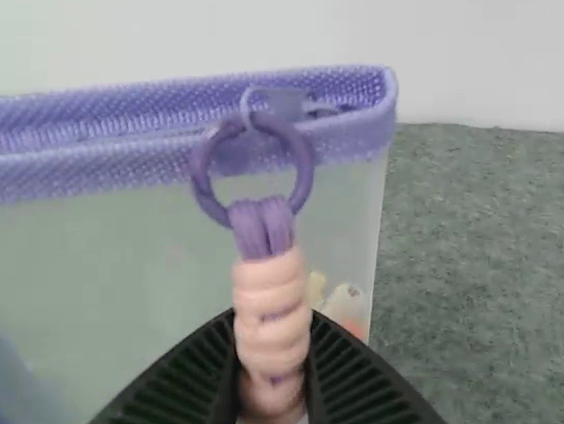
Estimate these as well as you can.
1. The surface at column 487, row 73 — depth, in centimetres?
roughly 42.7cm
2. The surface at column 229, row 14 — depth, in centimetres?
roughly 42.4cm
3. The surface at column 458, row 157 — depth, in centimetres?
roughly 39.0cm
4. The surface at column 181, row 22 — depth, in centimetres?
roughly 43.6cm
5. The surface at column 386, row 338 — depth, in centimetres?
roughly 27.8cm
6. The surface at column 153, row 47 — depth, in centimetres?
roughly 45.7cm
